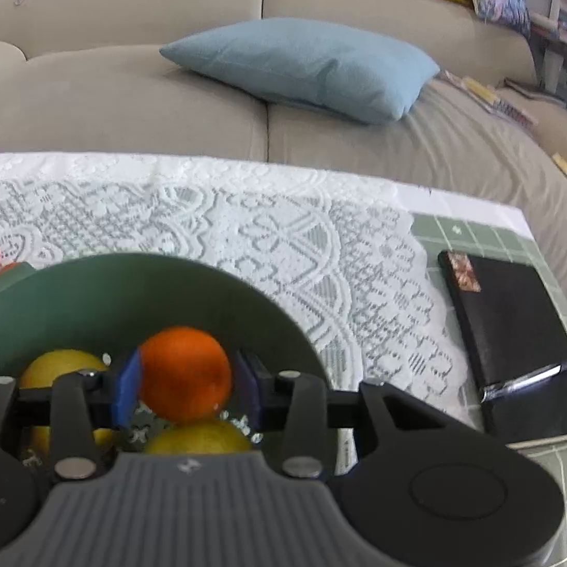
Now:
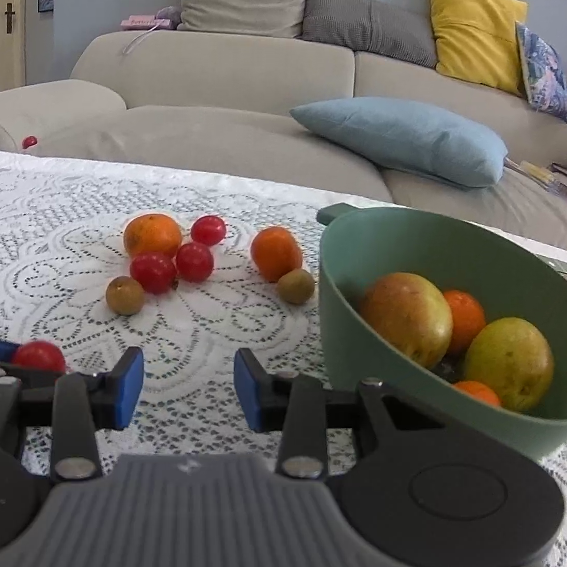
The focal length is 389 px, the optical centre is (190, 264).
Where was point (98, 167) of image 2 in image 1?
out of view
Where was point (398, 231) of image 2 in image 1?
[94, 284]
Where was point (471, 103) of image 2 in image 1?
[403, 13]
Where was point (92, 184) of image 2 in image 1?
out of view
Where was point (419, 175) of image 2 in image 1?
[308, 110]
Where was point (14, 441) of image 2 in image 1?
on the gripper
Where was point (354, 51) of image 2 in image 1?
out of view
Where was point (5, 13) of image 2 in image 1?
out of view
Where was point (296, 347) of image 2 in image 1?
hidden
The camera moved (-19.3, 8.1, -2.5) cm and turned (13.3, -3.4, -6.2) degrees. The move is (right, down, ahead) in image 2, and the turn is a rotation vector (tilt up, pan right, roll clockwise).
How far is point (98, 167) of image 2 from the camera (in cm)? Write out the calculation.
In image 1: out of view, so can't triangulate
Estimated depth ≈ 56.2 cm
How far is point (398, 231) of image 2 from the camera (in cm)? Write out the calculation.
In image 1: (94, 284)
Lens distortion: too large to triangulate
Estimated depth ≈ 24.4 cm
